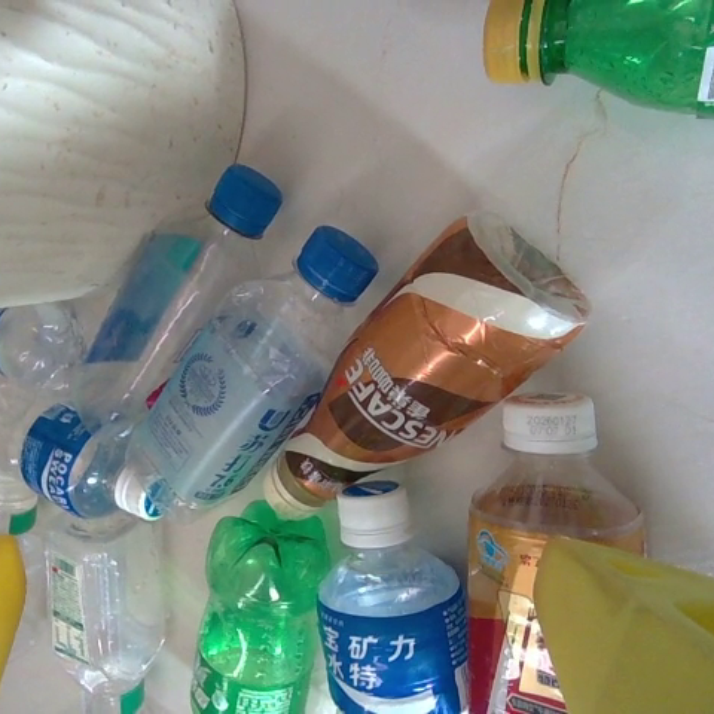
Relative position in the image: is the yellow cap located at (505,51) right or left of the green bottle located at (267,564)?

Right

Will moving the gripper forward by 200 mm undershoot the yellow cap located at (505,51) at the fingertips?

No

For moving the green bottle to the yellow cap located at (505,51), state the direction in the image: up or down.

Up

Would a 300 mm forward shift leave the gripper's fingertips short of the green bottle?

No

